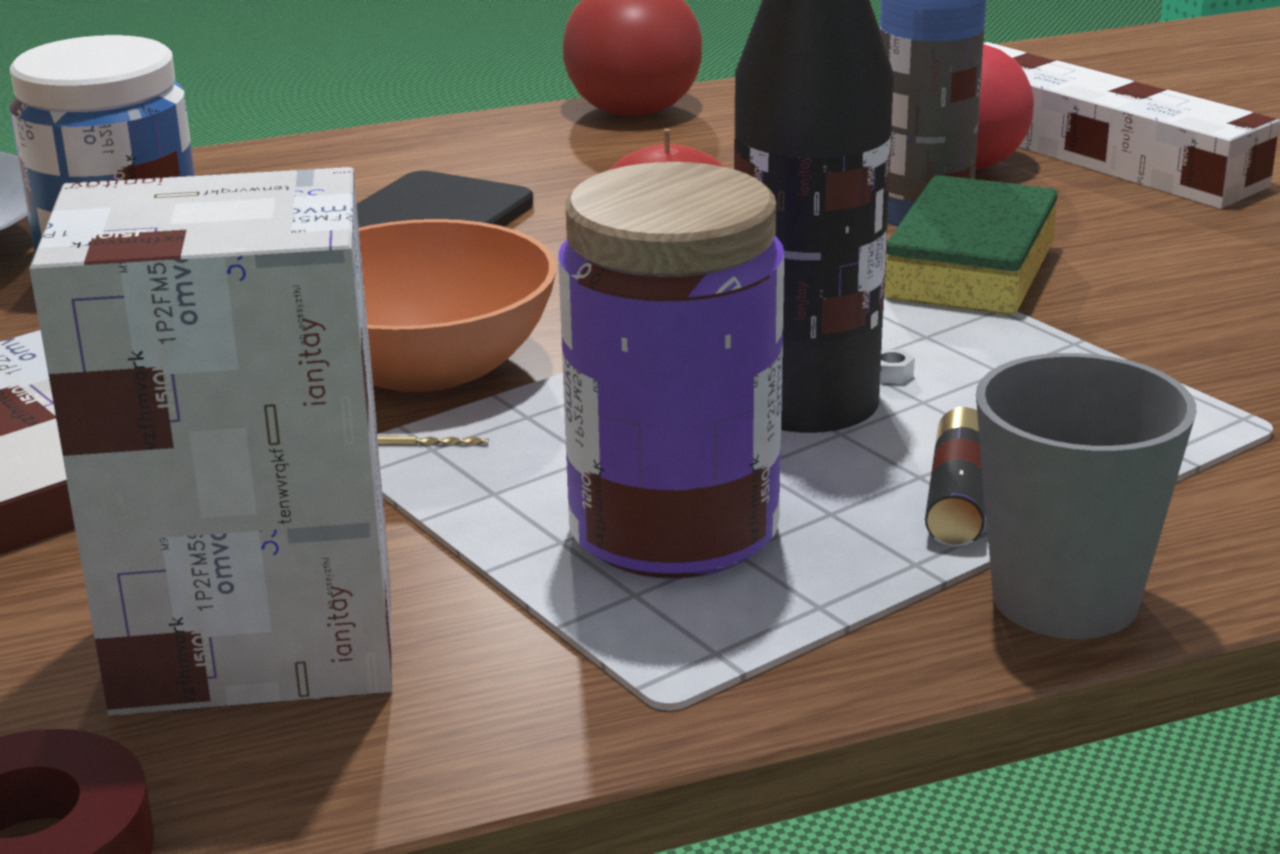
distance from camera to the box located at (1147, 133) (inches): 39.6
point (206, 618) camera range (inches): 23.9
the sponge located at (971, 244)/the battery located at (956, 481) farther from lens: sponge
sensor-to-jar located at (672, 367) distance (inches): 25.1
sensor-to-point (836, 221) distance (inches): 28.9
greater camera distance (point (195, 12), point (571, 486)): point (195, 12)
